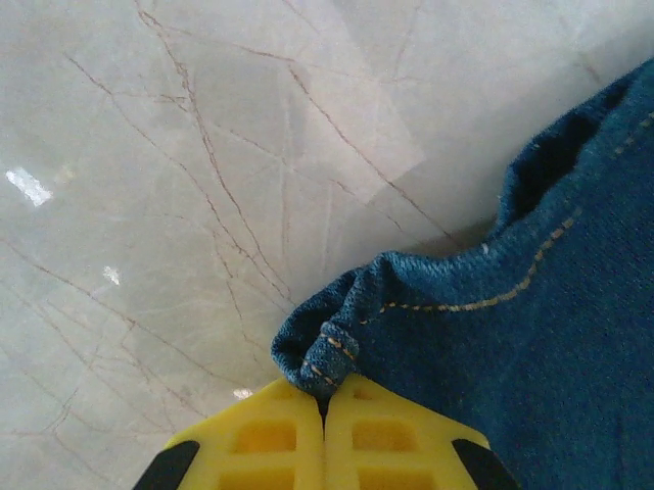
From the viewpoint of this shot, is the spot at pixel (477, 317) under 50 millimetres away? No.
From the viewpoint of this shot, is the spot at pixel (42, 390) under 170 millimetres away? Yes.
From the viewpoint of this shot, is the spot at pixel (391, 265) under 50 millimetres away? No.
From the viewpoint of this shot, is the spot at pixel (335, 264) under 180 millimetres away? Yes.
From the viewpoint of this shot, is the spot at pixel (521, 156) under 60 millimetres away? No.
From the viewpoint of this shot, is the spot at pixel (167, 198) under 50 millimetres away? No.
